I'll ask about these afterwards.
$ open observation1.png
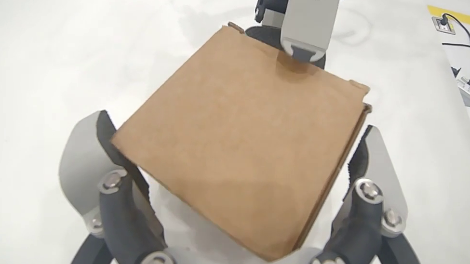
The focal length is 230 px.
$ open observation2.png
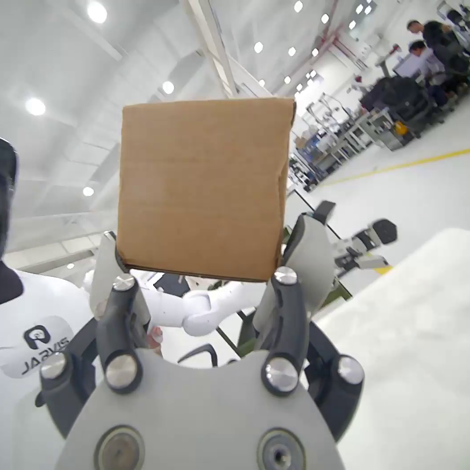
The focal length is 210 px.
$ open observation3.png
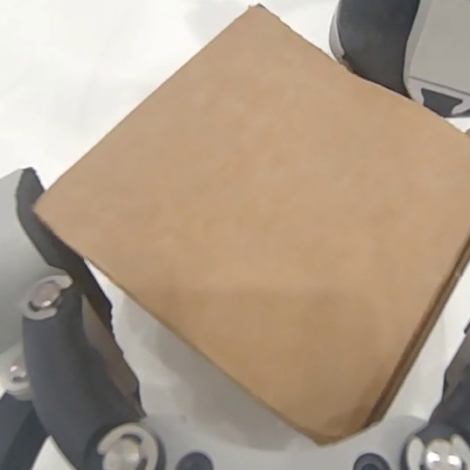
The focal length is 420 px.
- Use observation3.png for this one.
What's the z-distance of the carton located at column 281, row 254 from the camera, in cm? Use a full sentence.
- The carton located at column 281, row 254 is at a depth of 8.7 centimetres.
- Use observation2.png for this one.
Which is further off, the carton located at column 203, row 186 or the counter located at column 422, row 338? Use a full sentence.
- Between the counter located at column 422, row 338 and the carton located at column 203, row 186, the one that lies farther from the camera is the counter.
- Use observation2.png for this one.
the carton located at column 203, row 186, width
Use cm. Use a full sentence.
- The breadth of the carton located at column 203, row 186 is about 7.5 centimetres.
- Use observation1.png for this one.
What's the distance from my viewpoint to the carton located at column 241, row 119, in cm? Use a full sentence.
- Along the camera's viewing axis, the carton located at column 241, row 119 is 9.6 centimetres out.
